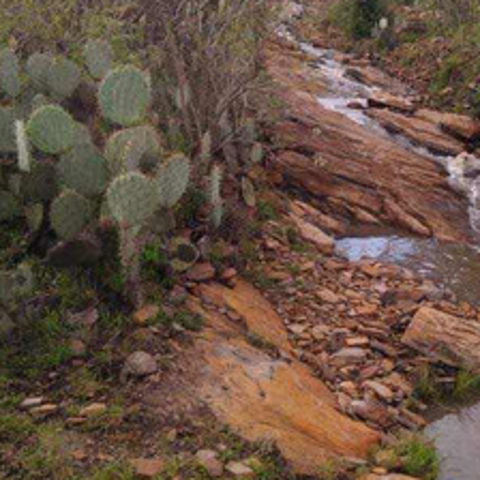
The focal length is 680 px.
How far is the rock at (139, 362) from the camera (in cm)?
402.3
